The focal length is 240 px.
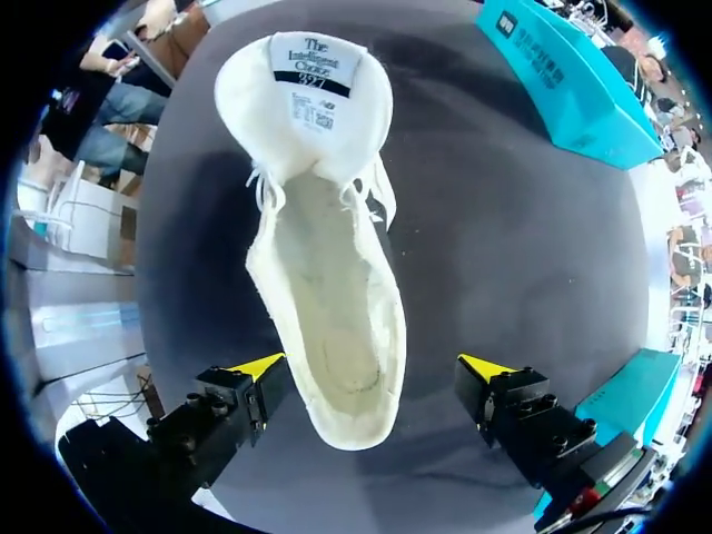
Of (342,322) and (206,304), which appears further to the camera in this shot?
(206,304)

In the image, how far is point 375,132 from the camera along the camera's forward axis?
83mm

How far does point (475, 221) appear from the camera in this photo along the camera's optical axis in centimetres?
22.5

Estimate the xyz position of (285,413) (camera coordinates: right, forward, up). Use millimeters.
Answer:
(-95, 212, -154)

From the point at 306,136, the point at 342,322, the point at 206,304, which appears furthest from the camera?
the point at 206,304

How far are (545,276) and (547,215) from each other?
7.9 centimetres

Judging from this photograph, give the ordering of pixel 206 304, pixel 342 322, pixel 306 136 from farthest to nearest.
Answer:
pixel 206 304 > pixel 342 322 > pixel 306 136

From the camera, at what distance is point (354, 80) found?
0.214ft

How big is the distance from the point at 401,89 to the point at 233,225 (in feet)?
0.858

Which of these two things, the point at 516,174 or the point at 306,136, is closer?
the point at 306,136

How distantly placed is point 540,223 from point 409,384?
24.1 cm

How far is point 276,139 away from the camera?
102 mm

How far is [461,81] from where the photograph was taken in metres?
0.232

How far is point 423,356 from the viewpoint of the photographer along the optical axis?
219 mm

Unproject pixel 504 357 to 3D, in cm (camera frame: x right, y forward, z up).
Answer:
(14.9, 22.1, -9.4)

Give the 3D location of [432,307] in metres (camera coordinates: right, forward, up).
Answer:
(0.059, 0.220, -0.033)

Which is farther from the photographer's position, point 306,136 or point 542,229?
point 542,229

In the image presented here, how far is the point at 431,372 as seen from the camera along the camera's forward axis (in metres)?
0.218

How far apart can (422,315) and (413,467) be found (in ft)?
0.659

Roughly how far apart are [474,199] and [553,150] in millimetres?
189

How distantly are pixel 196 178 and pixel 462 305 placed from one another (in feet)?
1.144

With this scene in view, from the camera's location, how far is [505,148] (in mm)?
229

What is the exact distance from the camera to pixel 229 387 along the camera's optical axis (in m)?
0.064
